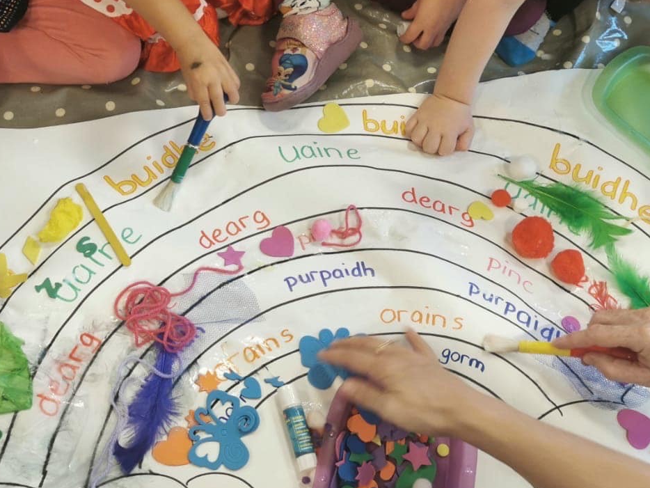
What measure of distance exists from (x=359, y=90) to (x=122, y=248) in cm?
33

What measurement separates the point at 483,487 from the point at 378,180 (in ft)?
1.11

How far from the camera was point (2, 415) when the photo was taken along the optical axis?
73 cm

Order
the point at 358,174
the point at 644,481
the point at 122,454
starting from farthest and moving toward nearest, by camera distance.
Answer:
the point at 358,174 → the point at 122,454 → the point at 644,481

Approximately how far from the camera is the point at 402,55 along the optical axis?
940mm

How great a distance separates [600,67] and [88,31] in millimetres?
613

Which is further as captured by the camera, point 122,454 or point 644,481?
point 122,454

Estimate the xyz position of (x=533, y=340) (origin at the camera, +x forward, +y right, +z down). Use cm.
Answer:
(82, 22, 10)

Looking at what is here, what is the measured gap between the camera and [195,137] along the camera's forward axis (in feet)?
2.65

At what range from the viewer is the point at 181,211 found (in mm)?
823

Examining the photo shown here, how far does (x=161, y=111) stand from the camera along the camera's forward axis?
2.85 feet

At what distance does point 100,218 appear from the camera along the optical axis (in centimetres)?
81

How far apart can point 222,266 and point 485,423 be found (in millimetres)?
320

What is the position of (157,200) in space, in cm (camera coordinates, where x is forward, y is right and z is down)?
(82, -18, -5)

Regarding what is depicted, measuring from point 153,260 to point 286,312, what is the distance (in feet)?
0.49

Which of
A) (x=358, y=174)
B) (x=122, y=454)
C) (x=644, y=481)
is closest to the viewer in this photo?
(x=644, y=481)

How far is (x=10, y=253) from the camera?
0.78 metres

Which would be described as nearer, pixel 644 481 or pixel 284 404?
pixel 644 481

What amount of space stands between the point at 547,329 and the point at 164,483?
1.39ft

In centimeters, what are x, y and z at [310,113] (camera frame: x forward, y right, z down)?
(89, -2, -15)

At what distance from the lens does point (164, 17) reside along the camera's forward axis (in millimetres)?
801

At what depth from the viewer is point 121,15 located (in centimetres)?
86
